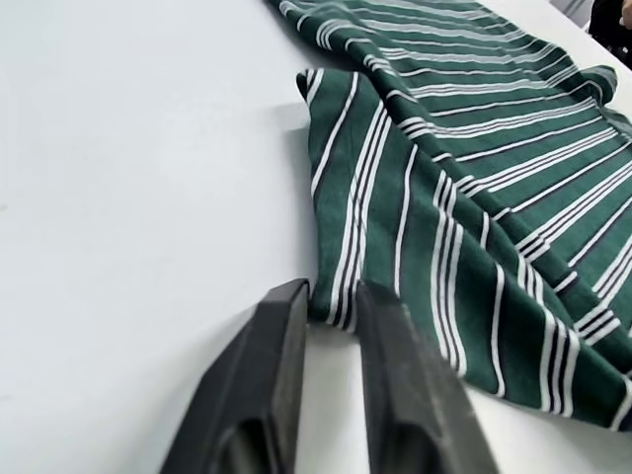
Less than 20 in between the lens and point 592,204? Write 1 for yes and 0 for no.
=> 1
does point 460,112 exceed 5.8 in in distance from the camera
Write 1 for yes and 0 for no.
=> 1
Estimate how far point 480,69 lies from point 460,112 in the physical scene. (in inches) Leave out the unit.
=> 3.7
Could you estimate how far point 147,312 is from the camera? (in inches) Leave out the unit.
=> 3.7
